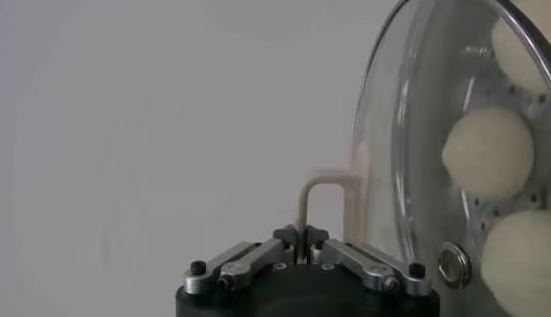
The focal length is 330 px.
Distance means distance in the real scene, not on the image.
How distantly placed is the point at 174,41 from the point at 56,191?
0.311 m

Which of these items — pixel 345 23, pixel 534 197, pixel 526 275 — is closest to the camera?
pixel 526 275

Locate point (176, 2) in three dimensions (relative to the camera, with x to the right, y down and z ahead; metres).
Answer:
(-0.158, -0.247, 0.524)

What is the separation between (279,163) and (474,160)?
0.312m

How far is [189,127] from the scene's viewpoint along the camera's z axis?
0.533 m

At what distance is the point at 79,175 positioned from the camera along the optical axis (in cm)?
54.3

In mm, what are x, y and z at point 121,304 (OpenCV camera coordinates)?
(-254, 240, 550)

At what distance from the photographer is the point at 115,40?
0.531 meters

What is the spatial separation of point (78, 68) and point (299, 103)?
14.22 inches

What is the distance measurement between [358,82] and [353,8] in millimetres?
115

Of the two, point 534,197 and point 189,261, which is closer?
point 534,197

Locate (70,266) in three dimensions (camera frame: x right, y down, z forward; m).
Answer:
(-0.338, 0.176, 0.548)

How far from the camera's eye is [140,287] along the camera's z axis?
54.9 centimetres

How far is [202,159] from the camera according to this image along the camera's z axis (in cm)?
53.5

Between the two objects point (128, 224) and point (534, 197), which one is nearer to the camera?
point (534, 197)

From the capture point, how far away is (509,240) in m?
0.217

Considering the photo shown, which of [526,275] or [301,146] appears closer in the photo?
[526,275]

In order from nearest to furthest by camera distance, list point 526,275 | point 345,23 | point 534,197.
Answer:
point 526,275 < point 534,197 < point 345,23

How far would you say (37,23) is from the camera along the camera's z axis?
0.531 metres

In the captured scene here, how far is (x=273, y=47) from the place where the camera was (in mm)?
517

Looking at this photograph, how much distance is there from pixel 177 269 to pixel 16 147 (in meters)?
0.328

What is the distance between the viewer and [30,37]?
20.97 inches

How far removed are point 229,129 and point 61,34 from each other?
312 mm
